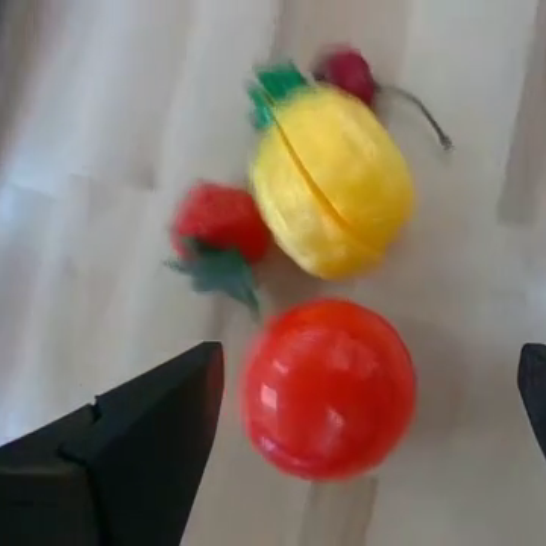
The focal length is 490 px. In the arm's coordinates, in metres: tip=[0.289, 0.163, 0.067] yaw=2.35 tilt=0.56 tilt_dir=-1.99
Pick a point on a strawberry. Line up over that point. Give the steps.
Strawberry: pixel (219, 225)
Spot straight below the gripper: (386, 363)
Error right in the image ≈ -0.055 m
Error up in the image ≈ 0.046 m
Image right, in the arm's axes = (cos(yaw), sin(yaw)) = (cos(2.35), sin(2.35)) = (-0.703, 0.711)
Image up, in the arm's axes = (-sin(yaw), cos(yaw)) = (-0.711, -0.703)
Move = error right × image right + error up × image up = -0.055 × (-0.703, 0.711) + 0.046 × (-0.711, -0.703) = (0.006, -0.071) m
Target = tip + move = (0.289, 0.163) + (0.006, -0.071) = (0.295, 0.092) m
Distance to move = √(0.006² + (-0.071)²) = 0.071 m
Already lined up (within 0.02 m)? 0.071 ≥ 0.02, so no
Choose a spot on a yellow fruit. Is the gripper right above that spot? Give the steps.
Yellow fruit: pixel (332, 179)
Spot straight below the gripper: (386, 363)
Error right in the image ≈ -0.013 m
Error up in the image ≈ 0.051 m
Image right, in the arm's axes = (cos(yaw), sin(yaw)) = (cos(2.35), sin(2.35)) = (-0.703, 0.711)
Image up, in the arm's axes = (-sin(yaw), cos(yaw)) = (-0.711, -0.703)
Move = error right × image right + error up × image up = -0.013 × (-0.703, 0.711) + 0.051 × (-0.711, -0.703) = (-0.027, -0.045) m
Target = tip + move = (0.289, 0.163) + (-0.027, -0.045) = (0.262, 0.118) m
Distance to move = √((-0.027)² + (-0.045)²) = 0.052 m
Lined up (within 0.02 m)? 0.052 ≥ 0.02, so no
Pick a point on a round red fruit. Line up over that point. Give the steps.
Round red fruit: pixel (328, 389)
Spot straight below the gripper: (386, 363)
Error right in the image ≈ -0.015 m
Error up in the image ≈ -0.006 m
Image right, in the arm's axes = (cos(yaw), sin(yaw)) = (cos(2.35), sin(2.35)) = (-0.703, 0.711)
Image up, in the arm's axes = (-sin(yaw), cos(yaw)) = (-0.711, -0.703)
Move = error right × image right + error up × image up = -0.015 × (-0.703, 0.711) + (-0.006) × (-0.711, -0.703) = (0.015, -0.006) m
Target = tip + move = (0.289, 0.163) + (0.015, -0.006) = (0.304, 0.157) m
Distance to move = √(0.015² + (-0.006)²) = 0.016 m
Already lined up (within 0.02 m)? 0.016 < 0.02, so yes
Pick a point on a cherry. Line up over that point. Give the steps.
Cherry: pixel (348, 72)
Spot straight below the gripper: (386, 363)
Error right in the image ≈ -0.013 m
Error up in the image ≈ 0.102 m
Image right, in the arm's axes = (cos(yaw), sin(yaw)) = (cos(2.35), sin(2.35)) = (-0.703, 0.711)
Image up, in the arm's axes = (-sin(yaw), cos(yaw)) = (-0.711, -0.703)
Move = error right × image right + error up × image up = -0.013 × (-0.703, 0.711) + 0.102 × (-0.711, -0.703) = (-0.063, -0.081) m
Target = tip + move = (0.289, 0.163) + (-0.063, -0.081) = (0.226, 0.082) m
Distance to move = √((-0.063)² + (-0.081)²) = 0.103 m
Already lined up (within 0.02 m)? 0.103 ≥ 0.02, so no
